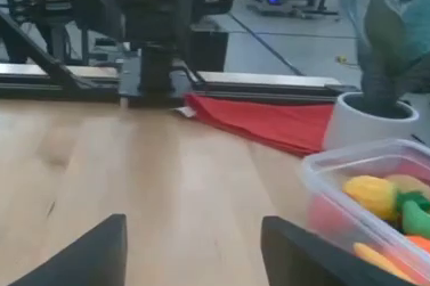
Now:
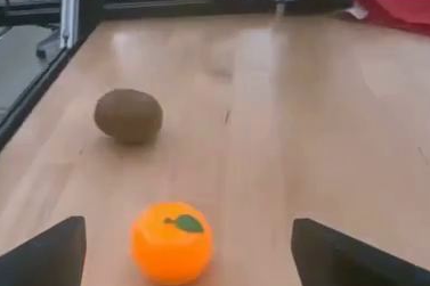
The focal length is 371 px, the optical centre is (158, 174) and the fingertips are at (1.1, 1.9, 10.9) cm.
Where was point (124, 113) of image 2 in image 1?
out of view
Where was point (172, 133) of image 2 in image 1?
out of view
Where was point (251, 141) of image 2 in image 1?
[69, 236]
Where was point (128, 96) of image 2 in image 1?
out of view
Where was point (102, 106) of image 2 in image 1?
out of view
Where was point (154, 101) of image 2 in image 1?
out of view
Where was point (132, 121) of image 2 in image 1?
out of view
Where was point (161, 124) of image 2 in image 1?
out of view
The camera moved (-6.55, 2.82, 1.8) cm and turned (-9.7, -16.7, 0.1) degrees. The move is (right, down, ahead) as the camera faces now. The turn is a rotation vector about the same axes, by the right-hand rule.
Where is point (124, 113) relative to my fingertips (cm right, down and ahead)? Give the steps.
Match in image 1: out of view, so can't triangulate
Depth by eye ≈ 34.0 cm
Right of the camera = (x − centre x) × depth / focal length = (124 − 158) × 34.0 / 371 = -3.1 cm
Down from the camera = (y − centre y) × depth / focal length = (113 − 174) × 34.0 / 371 = -5.6 cm
Offset = (right, down, depth) − fingertips = (-3.1, -5.6, 34.0) − (1.1, 1.9, 10.9) = (-4.2, -7.5, 23.1) cm
Between the fingers? no
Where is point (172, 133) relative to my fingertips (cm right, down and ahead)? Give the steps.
Match in image 1: out of view, so can't triangulate
Depth by eye ≈ 37.2 cm
Right of the camera = (x − centre x) × depth / focal length = (172 − 158) × 37.2 / 371 = 1.4 cm
Down from the camera = (y − centre y) × depth / focal length = (133 − 174) × 37.2 / 371 = -4.1 cm
Offset = (right, down, depth) − fingertips = (1.4, -4.1, 37.2) − (1.1, 1.9, 10.9) = (0.3, -6.0, 26.3) cm
Between the fingers? no
